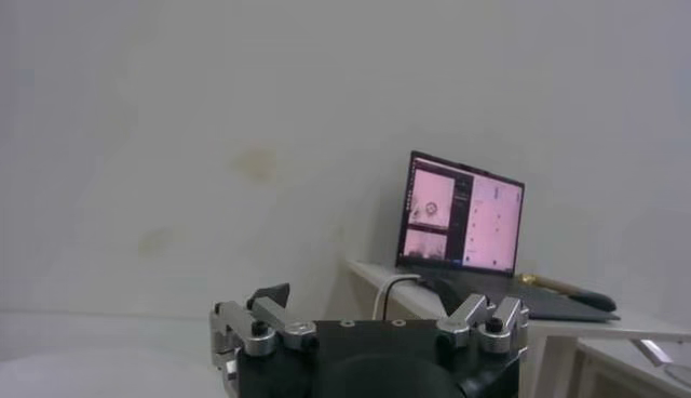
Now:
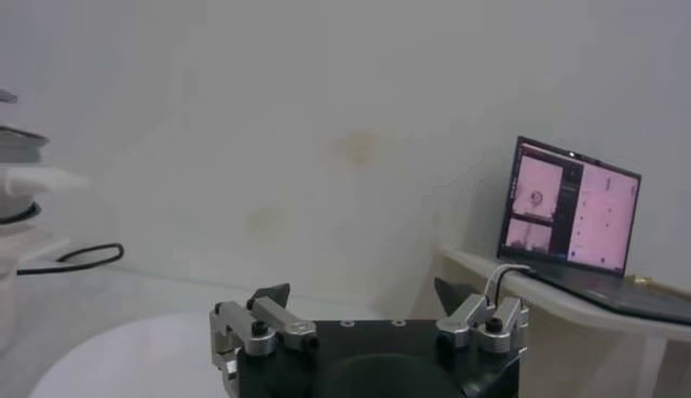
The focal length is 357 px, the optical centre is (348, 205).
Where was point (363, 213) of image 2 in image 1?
[264, 229]
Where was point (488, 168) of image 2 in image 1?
[389, 180]
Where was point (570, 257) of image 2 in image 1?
[465, 262]
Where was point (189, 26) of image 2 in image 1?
[60, 37]
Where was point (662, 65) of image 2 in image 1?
[538, 85]
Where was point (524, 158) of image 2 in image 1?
[417, 171]
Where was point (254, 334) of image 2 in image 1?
on the gripper
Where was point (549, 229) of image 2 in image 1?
[444, 237]
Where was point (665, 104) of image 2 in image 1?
[543, 119]
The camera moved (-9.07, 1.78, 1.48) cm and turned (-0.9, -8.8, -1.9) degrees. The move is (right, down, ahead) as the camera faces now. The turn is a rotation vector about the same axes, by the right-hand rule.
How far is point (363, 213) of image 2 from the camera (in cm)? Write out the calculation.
In image 1: (264, 229)
Lens distortion: small
Without the rotation = (264, 229) rotated by (0.9, 8.8, 1.9) degrees = (320, 221)
Shift in x = 320 - 363 = -43 px
Pixels from centre = 320 - 348 = -28 px
Depth = (focal length · move right - pixels from centre · move ahead) / shift = (357 · (-9.07) - (-28) · 1.48) / (-43) = (-3237.99 - (-41.44)) / (-43) = -3196.55 / (-43) = 74.3 cm
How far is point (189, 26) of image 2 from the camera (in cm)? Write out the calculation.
In image 1: (60, 37)
Lens distortion: small
Without the rotation = (60, 37) rotated by (0.9, 8.8, 1.9) degrees = (144, 40)
Shift in x = 144 - 189 = -45 px
Pixels from centre = 144 - 348 = -204 px
Depth = (focal length · move right - pixels from centre · move ahead) / shift = (357 · (-9.07) - (-204) · 1.48) / (-45) = (-3237.99 - (-301.92)) / (-45) = -2936.07 / (-45) = 65.2 cm
